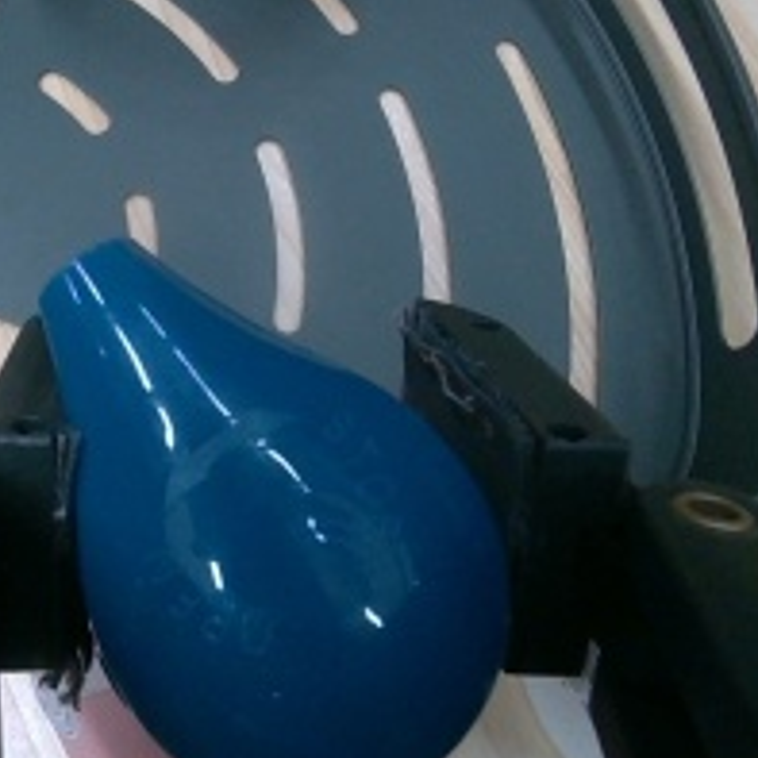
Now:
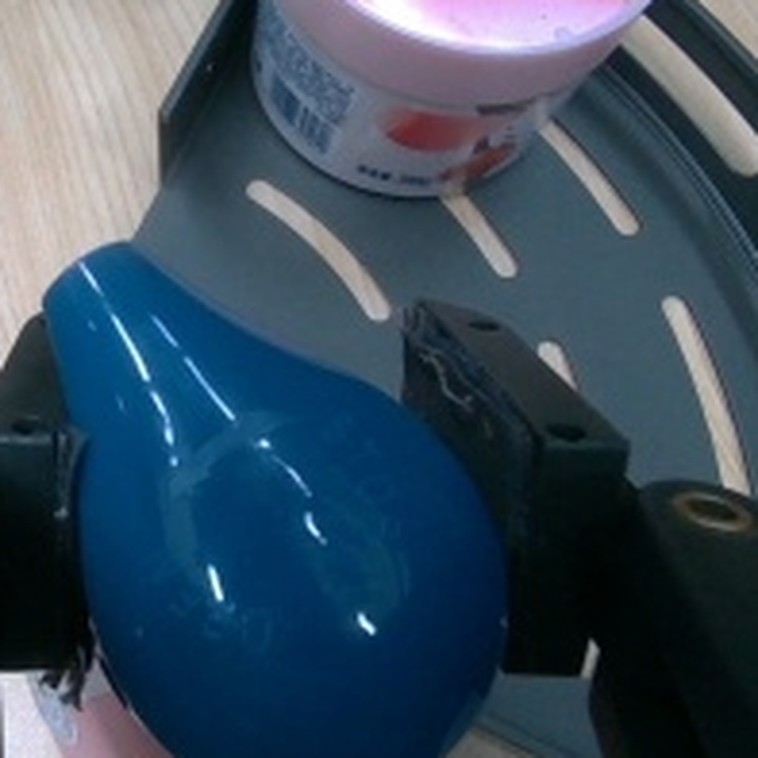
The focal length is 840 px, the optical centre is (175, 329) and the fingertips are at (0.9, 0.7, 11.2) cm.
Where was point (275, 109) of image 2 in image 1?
out of view
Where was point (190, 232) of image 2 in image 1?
[39, 19]
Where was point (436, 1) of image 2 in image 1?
out of view
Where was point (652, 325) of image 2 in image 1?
[488, 71]
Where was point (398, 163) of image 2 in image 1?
out of view
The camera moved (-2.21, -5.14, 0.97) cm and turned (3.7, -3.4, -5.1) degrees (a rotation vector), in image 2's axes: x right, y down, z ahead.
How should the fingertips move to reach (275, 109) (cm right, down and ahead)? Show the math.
Match in image 1: out of view, so can't triangulate
Depth ≈ 24.3 cm
Right of the camera = (x - centre x) * depth / focal length = (275 - 175) * 24.3 / 840 = 2.9 cm
Down from the camera = (y - centre y) * depth / focal length = (109 - 329) * 24.3 / 840 = -6.4 cm
Offset = (right, down, depth) - fingertips = (2.9, -6.4, 24.3) - (0.9, 0.7, 11.2) = (2.0, -7.1, 13.1) cm
Between the fingers? no
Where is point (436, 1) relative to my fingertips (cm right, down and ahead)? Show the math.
Match in image 1: out of view, so can't triangulate
Depth ≈ 18.6 cm
Right of the camera = (x - centre x) * depth / focal length = (436 - 175) * 18.6 / 840 = 5.8 cm
Down from the camera = (y - centre y) * depth / focal length = (1 - 329) * 18.6 / 840 = -7.3 cm
Offset = (right, down, depth) - fingertips = (5.8, -7.3, 18.6) - (0.9, 0.7, 11.2) = (4.9, -8.0, 7.4) cm
Between the fingers? no
